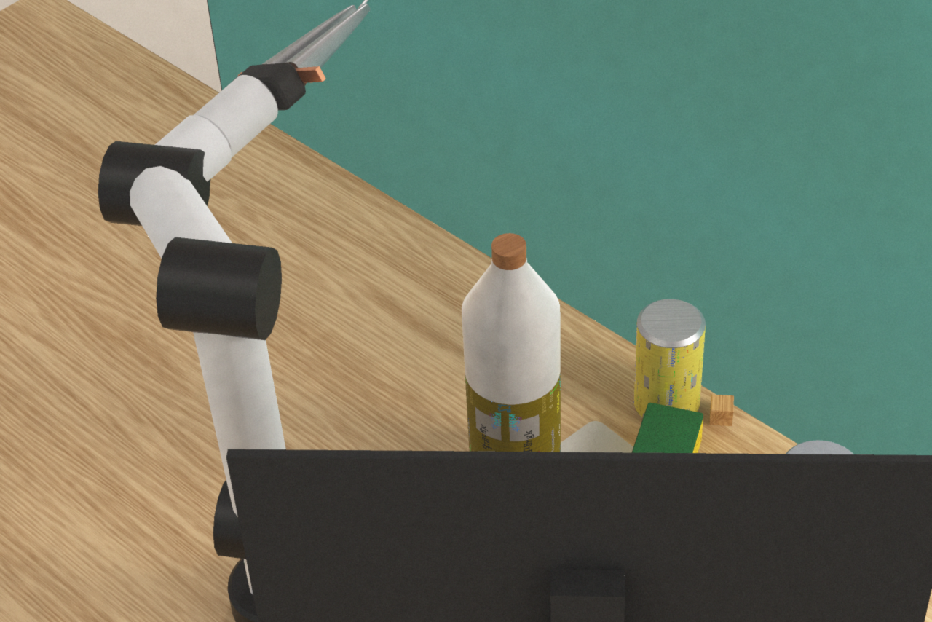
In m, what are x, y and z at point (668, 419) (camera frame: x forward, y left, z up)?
(1.836, -0.198, -0.105)

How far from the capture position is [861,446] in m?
2.232

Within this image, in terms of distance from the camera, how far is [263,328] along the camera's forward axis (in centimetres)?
143.3

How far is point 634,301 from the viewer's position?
94.23 inches

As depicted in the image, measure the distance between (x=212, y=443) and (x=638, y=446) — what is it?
1.403 ft

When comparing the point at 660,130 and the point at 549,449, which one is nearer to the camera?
the point at 549,449

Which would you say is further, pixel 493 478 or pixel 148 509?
pixel 148 509

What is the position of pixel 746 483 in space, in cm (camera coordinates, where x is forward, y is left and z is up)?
(133.7, -19.9, -12.2)

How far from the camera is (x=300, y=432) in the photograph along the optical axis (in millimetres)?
1896

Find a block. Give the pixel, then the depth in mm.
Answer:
(721, 410), 1865 mm

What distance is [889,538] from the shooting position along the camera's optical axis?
137.4 centimetres

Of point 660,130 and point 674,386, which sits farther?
point 660,130

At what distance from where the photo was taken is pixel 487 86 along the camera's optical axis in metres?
2.360

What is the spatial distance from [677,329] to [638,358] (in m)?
0.054

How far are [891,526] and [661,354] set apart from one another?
47.3 cm

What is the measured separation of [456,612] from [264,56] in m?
1.406

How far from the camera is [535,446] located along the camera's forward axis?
68.90 inches

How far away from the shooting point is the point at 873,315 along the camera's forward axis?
2087 mm
